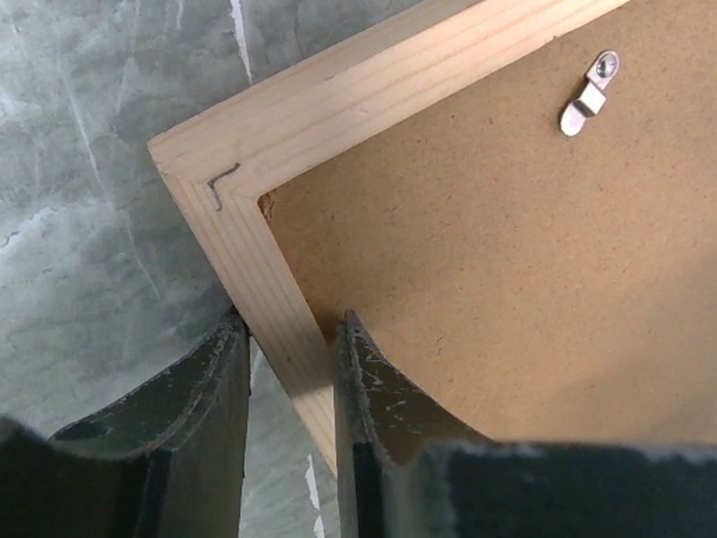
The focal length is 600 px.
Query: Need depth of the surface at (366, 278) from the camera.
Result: Roughly 150 millimetres.
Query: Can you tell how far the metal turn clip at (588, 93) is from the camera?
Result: Roughly 150 millimetres.
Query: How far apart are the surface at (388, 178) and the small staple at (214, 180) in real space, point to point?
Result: Roughly 43 millimetres.
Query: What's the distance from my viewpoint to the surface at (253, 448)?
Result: Roughly 172 millimetres.
